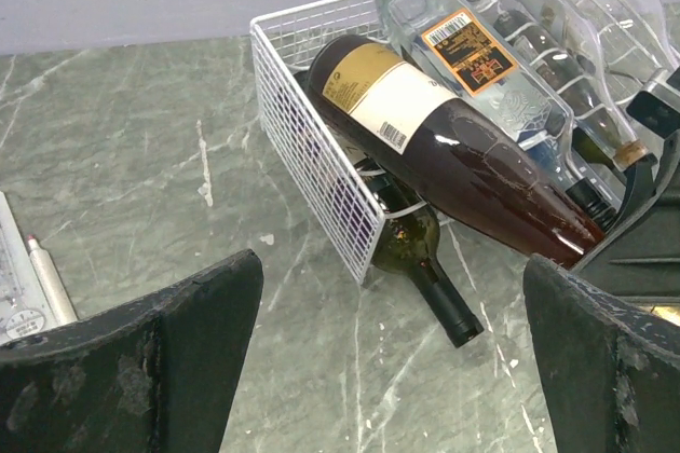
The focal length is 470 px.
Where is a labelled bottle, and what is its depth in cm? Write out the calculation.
Position in the image: (429, 138)
Opposite edges: (318, 54), (582, 253)
Size in the image = sqrt((582 - 318)**2 + (253 - 54)**2) = 331 px
Real size ~ 22.8 cm
Depth = focal length * real size / size in the image = 470 * 22.8 / 331 = 32.4 cm
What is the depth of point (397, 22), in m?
0.40
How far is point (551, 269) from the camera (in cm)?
12.5
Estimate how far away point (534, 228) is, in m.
0.29
